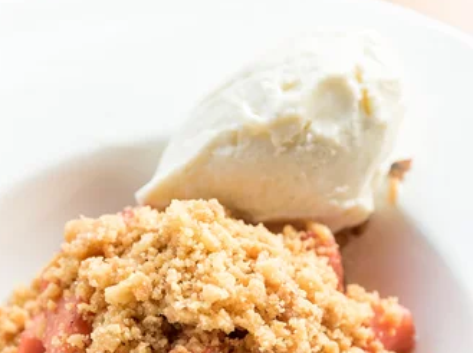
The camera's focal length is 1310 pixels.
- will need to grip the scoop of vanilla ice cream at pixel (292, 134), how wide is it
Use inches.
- About 1.8 inches.
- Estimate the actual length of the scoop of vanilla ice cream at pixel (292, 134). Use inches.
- About 2.7 inches.
